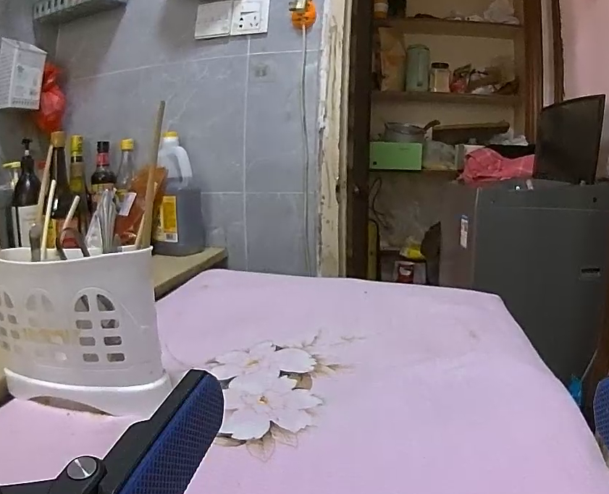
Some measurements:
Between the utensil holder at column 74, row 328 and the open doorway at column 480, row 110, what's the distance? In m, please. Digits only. 2.09
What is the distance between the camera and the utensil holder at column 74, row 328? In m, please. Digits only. 0.32
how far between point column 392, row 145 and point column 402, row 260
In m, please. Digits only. 0.53
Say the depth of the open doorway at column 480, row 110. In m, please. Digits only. 1.99
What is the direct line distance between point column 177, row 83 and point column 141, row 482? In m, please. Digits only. 0.98
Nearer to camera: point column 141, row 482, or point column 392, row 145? point column 141, row 482
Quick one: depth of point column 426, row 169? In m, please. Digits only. 2.02
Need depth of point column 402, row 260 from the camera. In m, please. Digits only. 2.00
